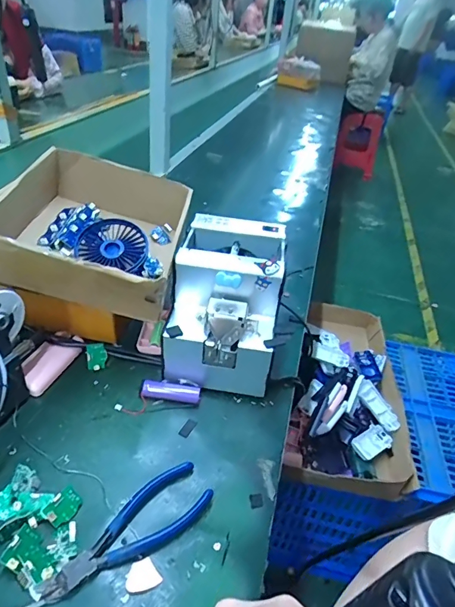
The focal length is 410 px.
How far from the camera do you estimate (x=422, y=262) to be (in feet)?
7.346

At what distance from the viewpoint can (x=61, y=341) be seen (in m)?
0.503

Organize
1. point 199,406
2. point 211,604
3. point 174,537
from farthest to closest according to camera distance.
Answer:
point 199,406, point 174,537, point 211,604

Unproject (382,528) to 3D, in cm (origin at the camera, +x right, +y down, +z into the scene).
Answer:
(33.0, 48.0, 87.5)

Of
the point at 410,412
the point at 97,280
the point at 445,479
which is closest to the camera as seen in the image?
the point at 97,280

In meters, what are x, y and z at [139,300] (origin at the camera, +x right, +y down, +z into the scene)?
(-0.095, -0.003, 0.441)

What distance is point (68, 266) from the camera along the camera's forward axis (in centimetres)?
40.7

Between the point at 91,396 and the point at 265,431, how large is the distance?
204mm

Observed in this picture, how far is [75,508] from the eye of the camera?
369 mm

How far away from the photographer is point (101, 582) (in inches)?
12.96

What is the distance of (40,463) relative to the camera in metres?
0.402

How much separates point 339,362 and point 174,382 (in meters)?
0.572

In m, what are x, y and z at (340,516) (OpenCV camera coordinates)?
(0.244, 0.458, 0.882)

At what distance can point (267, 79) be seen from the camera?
6.651 feet

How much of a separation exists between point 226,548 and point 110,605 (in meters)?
0.100

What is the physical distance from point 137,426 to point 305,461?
42.1 centimetres

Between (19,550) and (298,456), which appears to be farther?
(298,456)

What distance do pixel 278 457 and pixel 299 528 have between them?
0.615 m

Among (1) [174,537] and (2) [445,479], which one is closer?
(1) [174,537]

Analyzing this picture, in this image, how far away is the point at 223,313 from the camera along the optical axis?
454 millimetres

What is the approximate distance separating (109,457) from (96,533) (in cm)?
7.6

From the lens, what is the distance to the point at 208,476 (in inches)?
16.08

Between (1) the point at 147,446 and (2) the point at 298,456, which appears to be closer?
(1) the point at 147,446
